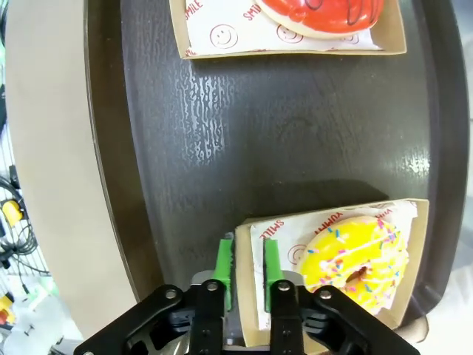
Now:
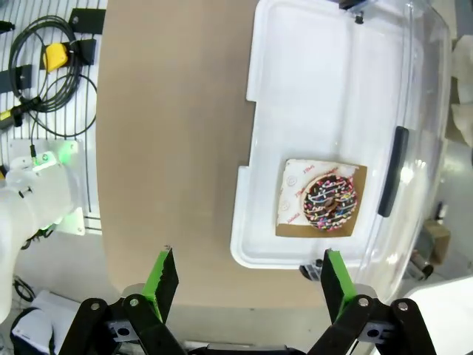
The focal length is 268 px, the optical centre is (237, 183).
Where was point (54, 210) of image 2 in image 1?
[55, 332]
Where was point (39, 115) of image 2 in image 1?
[20, 257]
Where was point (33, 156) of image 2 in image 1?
[27, 293]
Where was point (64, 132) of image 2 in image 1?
[44, 269]
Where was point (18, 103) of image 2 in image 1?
[2, 249]
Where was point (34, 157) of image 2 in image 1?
[28, 294]
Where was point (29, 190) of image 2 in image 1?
[31, 328]
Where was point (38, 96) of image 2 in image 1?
[14, 243]
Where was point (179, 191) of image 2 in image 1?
hidden
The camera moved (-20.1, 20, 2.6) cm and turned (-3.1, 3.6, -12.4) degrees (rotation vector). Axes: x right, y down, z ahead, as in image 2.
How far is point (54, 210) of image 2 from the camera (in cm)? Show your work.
Match in image 1: (55, 332)
Lens distortion: too large to triangulate
Depth ≈ 48.4 cm
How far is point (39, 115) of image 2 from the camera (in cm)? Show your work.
Match in image 1: (20, 257)
Lens distortion: too large to triangulate
Depth ≈ 49.8 cm
